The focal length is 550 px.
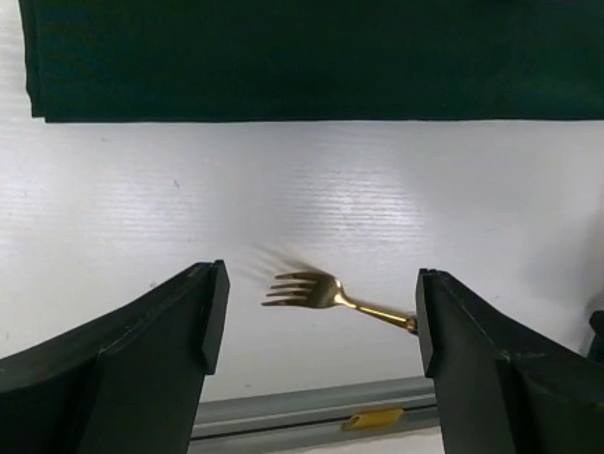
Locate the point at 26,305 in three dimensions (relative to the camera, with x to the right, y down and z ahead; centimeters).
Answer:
(-13.8, 3.9, 28.2)

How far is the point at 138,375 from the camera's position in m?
0.100

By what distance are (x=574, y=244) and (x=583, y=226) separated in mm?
14

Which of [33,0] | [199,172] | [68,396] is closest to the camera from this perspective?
[68,396]

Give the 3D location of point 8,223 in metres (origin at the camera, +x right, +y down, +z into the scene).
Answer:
(-0.137, -0.002, 0.262)

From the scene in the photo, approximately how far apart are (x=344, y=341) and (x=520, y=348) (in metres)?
0.261

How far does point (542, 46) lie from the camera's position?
0.908 feet

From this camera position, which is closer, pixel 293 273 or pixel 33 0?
pixel 33 0

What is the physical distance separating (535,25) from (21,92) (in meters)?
0.247

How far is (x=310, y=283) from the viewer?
31.8cm

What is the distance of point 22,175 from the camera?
0.254m

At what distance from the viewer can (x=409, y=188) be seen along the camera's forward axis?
1.007 feet

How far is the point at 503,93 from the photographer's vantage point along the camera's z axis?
0.929 ft

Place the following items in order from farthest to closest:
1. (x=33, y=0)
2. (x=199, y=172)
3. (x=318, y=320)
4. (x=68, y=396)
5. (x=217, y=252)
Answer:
(x=318, y=320) > (x=217, y=252) > (x=199, y=172) > (x=33, y=0) > (x=68, y=396)

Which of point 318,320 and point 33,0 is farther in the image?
point 318,320

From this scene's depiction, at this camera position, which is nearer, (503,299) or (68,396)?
(68,396)

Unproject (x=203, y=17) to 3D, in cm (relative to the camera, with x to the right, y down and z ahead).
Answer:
(-4.1, -8.9, 23.2)

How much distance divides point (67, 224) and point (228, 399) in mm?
147

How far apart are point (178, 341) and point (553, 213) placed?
29.3 cm

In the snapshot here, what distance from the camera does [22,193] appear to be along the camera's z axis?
25.8 cm

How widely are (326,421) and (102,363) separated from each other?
312 millimetres

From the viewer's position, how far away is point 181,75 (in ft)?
0.789

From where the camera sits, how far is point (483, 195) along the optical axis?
0.322m
